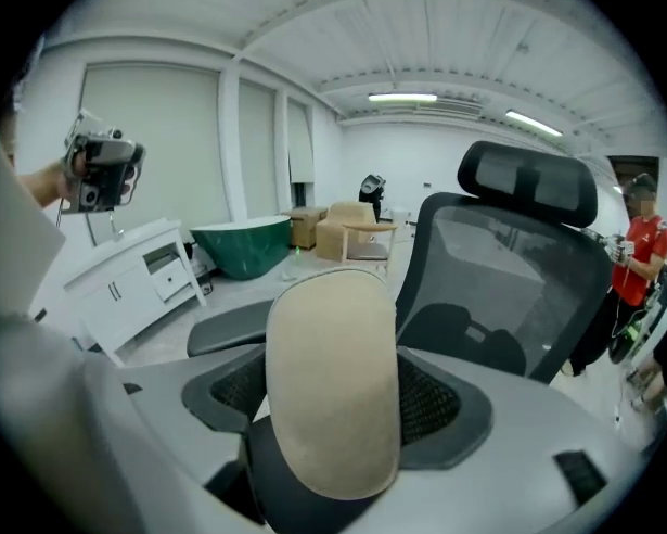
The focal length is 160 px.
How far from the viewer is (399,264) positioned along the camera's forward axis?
2.099 meters

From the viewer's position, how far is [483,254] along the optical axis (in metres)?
0.305

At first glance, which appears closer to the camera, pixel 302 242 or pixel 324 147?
pixel 302 242

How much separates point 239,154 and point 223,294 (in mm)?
1726

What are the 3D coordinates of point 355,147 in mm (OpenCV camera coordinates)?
(550, -3051, 3613)

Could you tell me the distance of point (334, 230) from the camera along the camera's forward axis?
195.0 cm

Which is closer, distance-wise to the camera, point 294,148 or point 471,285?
point 471,285

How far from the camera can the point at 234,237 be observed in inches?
51.46

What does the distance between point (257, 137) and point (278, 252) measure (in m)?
1.807

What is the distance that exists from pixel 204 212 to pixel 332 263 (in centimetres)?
173.4

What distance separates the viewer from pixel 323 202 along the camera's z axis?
363.6 cm

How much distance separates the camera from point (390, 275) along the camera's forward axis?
1.862m

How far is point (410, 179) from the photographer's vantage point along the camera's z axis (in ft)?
11.227

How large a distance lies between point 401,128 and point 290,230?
138.47 inches

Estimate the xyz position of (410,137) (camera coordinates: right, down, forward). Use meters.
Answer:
(1.751, -2.959, 2.957)

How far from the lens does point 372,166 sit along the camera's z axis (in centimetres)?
366.7

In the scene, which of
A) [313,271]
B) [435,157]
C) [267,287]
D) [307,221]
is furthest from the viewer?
[435,157]
